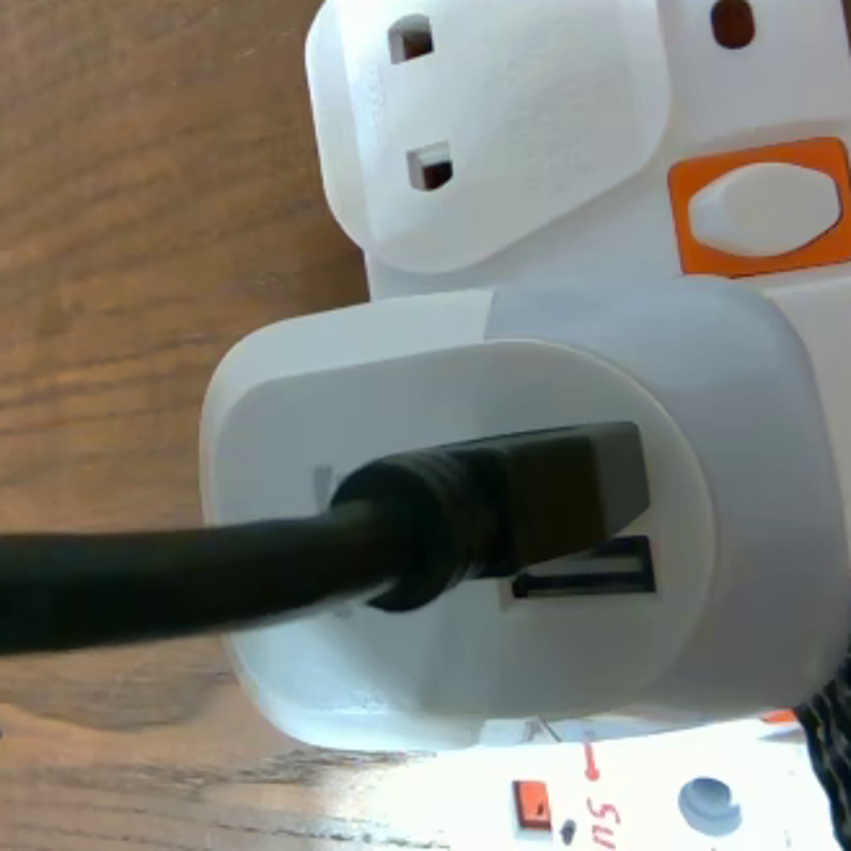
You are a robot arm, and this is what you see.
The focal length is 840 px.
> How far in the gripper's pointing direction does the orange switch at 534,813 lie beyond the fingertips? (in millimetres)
Looks like 9 mm.
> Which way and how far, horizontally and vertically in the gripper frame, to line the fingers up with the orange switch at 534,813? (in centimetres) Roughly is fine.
It's 3 cm to the right and 3 cm down.
